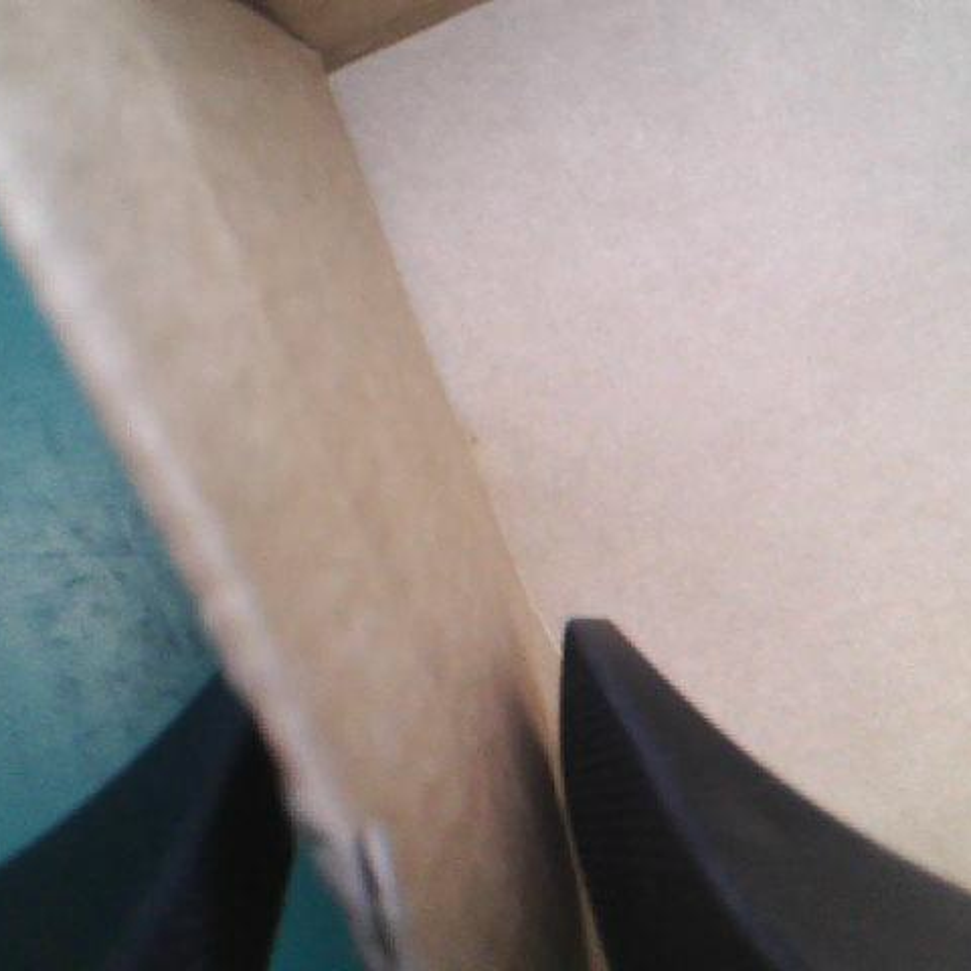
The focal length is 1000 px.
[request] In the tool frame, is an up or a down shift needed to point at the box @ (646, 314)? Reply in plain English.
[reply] In the tool frame, the vertical direction toward the box @ (646, 314) is up.
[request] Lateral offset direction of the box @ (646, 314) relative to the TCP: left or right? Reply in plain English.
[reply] To reach the box, the hand has to go right.
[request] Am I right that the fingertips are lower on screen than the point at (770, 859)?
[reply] No.
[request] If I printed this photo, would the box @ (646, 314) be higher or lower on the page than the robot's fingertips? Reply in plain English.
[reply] The box @ (646, 314) is higher in the photo.
